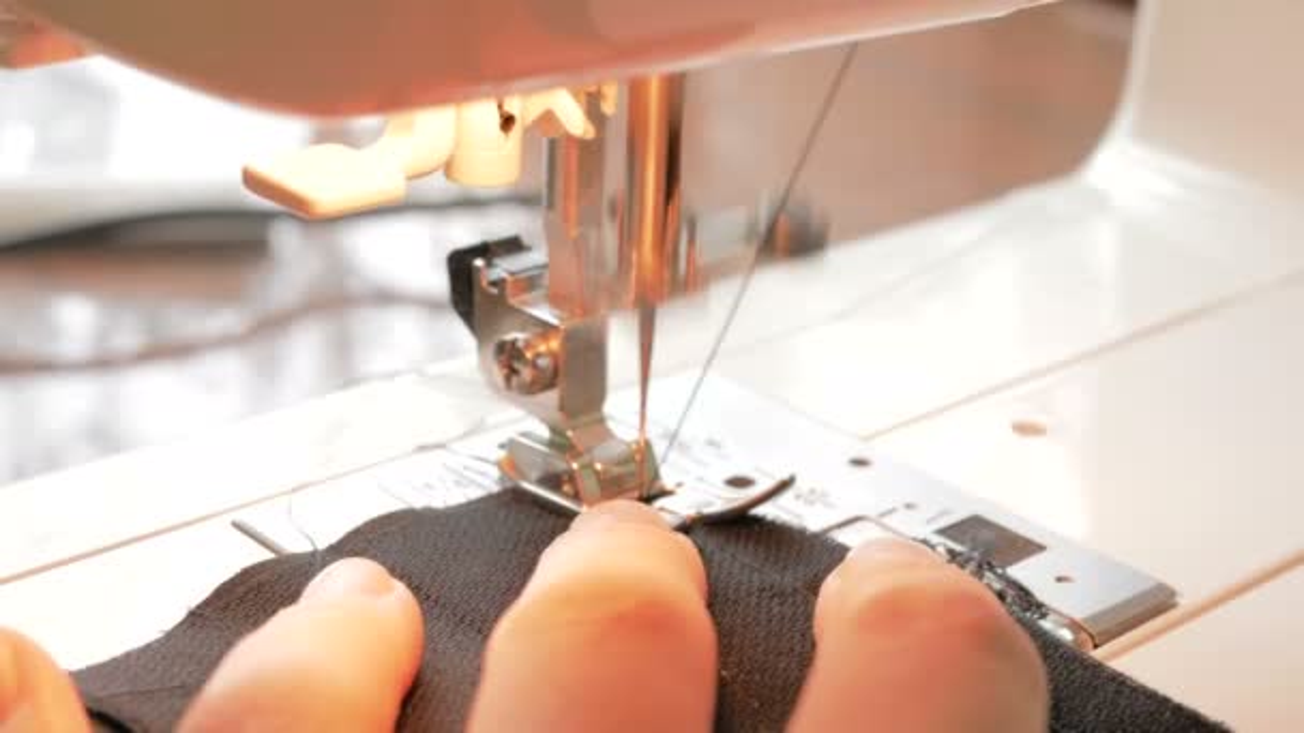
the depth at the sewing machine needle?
Roughly 34.8 cm
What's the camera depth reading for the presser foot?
Roughly 35.1 cm
